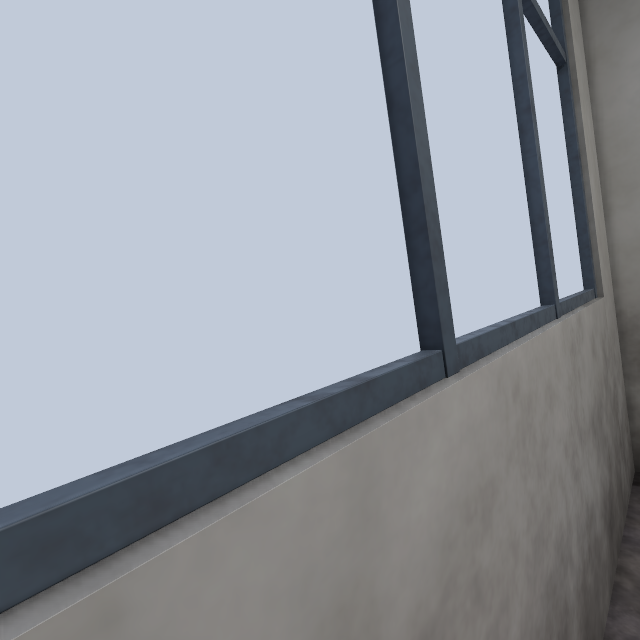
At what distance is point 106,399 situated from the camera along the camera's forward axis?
0.794ft

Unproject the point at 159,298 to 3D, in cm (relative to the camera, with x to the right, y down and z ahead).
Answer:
(-12.1, -1.6, 27.2)

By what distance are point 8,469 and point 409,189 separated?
504 mm

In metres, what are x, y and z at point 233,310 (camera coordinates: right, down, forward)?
(-0.075, -0.008, 0.316)

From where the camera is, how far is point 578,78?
1446 millimetres

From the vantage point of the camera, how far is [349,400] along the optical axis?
14.16 inches

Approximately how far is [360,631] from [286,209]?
390mm

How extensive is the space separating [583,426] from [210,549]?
1.116m

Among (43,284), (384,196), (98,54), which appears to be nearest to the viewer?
(43,284)

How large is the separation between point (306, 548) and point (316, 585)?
0.106 ft

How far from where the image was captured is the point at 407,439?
384mm

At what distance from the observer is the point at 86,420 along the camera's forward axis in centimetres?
23.3

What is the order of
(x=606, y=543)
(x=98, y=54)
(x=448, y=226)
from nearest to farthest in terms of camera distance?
(x=98, y=54) < (x=448, y=226) < (x=606, y=543)

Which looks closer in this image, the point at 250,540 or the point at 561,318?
the point at 250,540

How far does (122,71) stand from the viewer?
0.874 feet

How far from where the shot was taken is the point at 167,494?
0.230 metres

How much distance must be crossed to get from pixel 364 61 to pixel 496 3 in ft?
2.522

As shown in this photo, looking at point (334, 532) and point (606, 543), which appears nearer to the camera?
point (334, 532)

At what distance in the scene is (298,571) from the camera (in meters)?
0.268

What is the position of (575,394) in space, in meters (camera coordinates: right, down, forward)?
(0.675, 0.197, 0.958)

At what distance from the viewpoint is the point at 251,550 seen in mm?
242

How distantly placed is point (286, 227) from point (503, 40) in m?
1.023
